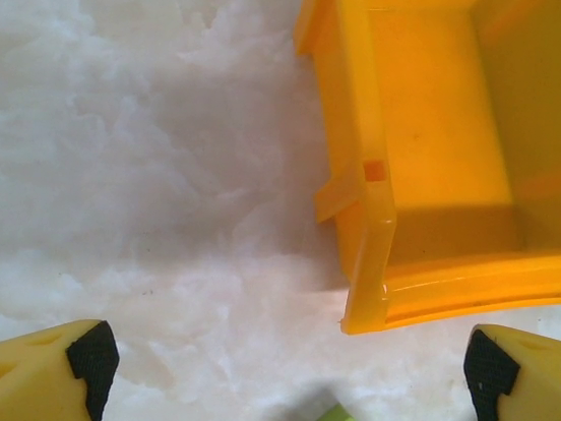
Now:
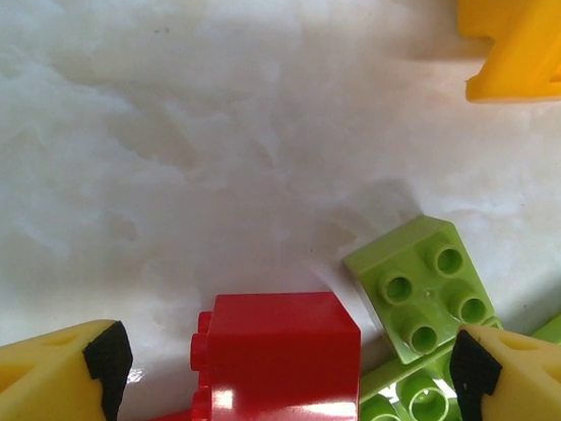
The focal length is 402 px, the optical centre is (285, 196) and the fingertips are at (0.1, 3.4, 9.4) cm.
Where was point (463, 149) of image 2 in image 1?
[362, 351]
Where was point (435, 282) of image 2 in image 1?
out of view
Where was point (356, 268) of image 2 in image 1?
out of view
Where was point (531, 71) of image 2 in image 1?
[372, 319]
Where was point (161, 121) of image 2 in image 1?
[147, 355]
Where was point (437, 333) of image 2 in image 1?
out of view
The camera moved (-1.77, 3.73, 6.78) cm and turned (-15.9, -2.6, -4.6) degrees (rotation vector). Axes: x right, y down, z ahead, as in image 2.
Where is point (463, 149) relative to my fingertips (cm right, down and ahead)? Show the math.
Match in image 1: (362, 351)
Lens distortion: small
Without the rotation = (362, 351) rotated by (15.9, 2.6, 4.6) degrees = (368, 239)
Parallax in x = 368 - 463 = -95 px
Pixels from centre = 368 - 285 = 83 px
Depth = (focal length * move right - pixels from centre * move ahead) / parallax = (402 * (-1.77) - 83 * 6.78) / (-95) = (-711.54 - 562.74) / (-95) = -1274.28 / (-95) = 13.4 cm
Right of the camera = (x - centre x) * depth / focal length = (463 - 285) * 13.4 / 402 = 5.9 cm
Down from the camera = (y - centre y) * depth / focal length = (149 - 196) * 13.4 / 402 = -1.6 cm
From the fingertips = (right, down, depth) - fingertips = (5.9, -1.6, 13.4) - (0.1, 3.4, 9.4) = (5.8, -5.0, 4.0) cm
If I closed now, would that point be between the fingertips? no
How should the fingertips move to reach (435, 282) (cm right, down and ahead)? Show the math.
Match in image 1: out of view, so can't triangulate
Estimated depth: about 11.5 cm
Right of the camera = (x - centre x) * depth / focal length = (435 - 285) * 11.5 / 402 = 4.3 cm
Down from the camera = (y - centre y) * depth / focal length = (282 - 196) * 11.5 / 402 = 2.5 cm
From the fingertips = (right, down, depth) - fingertips = (4.3, 2.5, 11.5) - (0.1, 3.4, 9.4) = (4.2, -0.9, 2.1) cm
If I closed now, would that point be between the fingertips? no
